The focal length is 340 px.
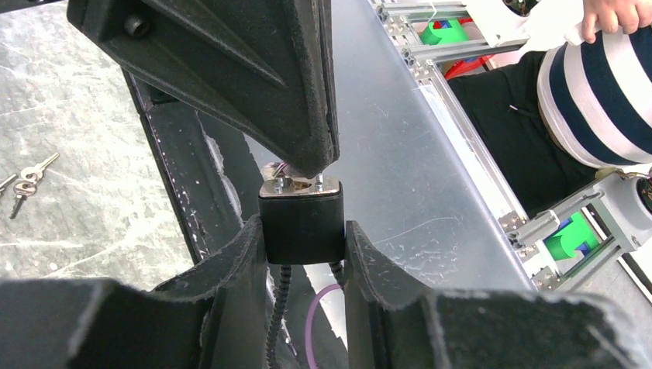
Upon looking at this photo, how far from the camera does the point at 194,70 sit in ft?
0.348

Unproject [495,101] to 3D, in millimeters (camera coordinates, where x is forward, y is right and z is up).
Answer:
(856, 436, 212)

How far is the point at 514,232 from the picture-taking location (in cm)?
61.1

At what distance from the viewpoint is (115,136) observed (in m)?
0.437

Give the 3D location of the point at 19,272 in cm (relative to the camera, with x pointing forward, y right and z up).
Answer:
(35.0, -32.5, -9.3)

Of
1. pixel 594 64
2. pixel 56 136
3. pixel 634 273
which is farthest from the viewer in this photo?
pixel 634 273

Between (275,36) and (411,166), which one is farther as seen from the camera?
(411,166)

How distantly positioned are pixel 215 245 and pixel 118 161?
0.165 meters

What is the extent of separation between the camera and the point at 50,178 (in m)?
0.391

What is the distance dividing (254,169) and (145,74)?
38.9 cm

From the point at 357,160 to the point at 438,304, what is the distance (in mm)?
530

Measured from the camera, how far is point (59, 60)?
447mm

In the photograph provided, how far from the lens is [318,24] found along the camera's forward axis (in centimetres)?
9.7

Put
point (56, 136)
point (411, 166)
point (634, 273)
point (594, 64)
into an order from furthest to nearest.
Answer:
1. point (634, 273)
2. point (594, 64)
3. point (411, 166)
4. point (56, 136)

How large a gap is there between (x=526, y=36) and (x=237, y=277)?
1.018m

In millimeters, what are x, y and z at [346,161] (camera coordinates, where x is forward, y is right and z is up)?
(550, 34, 37)

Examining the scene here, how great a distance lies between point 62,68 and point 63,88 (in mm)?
32

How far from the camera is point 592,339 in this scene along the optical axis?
0.031m

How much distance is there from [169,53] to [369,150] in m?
0.489

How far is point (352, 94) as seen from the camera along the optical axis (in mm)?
611

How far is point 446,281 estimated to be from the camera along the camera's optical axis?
0.532m

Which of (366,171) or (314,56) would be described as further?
(366,171)

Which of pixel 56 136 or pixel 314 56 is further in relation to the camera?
pixel 56 136
